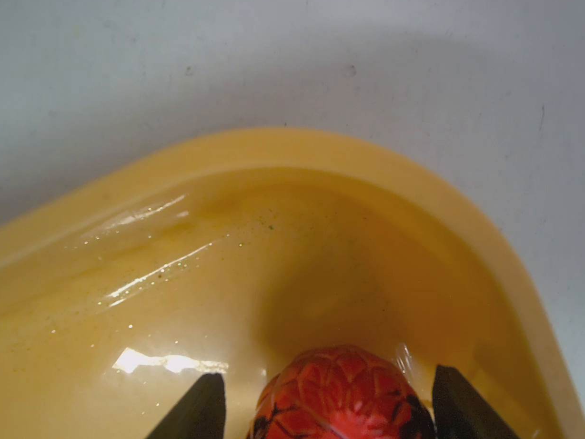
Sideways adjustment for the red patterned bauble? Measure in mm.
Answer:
Right 6 millimeters.
